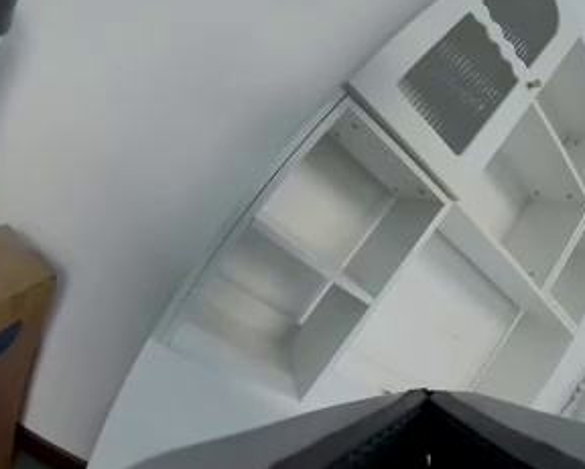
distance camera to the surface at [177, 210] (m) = 0.719
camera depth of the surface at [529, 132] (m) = 0.579
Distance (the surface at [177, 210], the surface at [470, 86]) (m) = 0.656
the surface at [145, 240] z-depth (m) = 0.722
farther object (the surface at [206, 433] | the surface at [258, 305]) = surface at [258, 305]
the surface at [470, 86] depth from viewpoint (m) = 0.469
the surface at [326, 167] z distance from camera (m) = 0.713
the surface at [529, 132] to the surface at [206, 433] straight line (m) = 0.884
